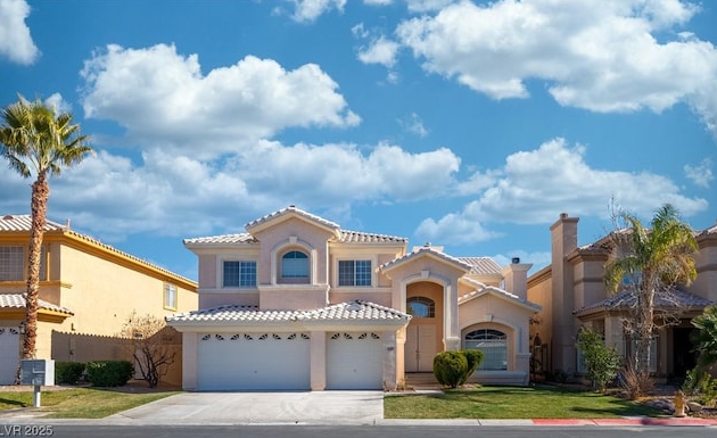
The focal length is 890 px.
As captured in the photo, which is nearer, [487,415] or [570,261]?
[487,415]

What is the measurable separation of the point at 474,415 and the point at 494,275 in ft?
61.5

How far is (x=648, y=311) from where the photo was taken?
3171 cm

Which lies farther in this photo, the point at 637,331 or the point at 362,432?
the point at 637,331

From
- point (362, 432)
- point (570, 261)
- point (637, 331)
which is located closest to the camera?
point (362, 432)

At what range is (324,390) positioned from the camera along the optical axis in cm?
3524

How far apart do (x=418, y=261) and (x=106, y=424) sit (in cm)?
1631

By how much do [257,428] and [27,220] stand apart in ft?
68.1

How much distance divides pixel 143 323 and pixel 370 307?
37.0ft

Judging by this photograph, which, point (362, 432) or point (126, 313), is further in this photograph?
point (126, 313)

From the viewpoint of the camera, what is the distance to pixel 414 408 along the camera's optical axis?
2835 centimetres

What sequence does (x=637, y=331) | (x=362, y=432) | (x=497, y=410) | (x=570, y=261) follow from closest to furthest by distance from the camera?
(x=362, y=432) → (x=497, y=410) → (x=637, y=331) → (x=570, y=261)

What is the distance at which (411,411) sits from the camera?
2788 cm

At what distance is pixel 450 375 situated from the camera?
3468 centimetres

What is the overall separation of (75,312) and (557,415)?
900 inches

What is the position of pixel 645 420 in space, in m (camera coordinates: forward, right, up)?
(25.96, 8.42, -5.90)

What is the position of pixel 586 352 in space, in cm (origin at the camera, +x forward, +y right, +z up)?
(3452, 889, -519)

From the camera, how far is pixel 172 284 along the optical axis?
173 ft

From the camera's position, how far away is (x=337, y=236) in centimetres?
3819

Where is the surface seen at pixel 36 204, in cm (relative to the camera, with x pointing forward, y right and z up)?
(3541, -1285, 59)

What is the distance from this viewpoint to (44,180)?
116 ft

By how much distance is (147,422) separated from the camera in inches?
1029

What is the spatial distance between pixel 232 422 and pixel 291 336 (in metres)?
9.95
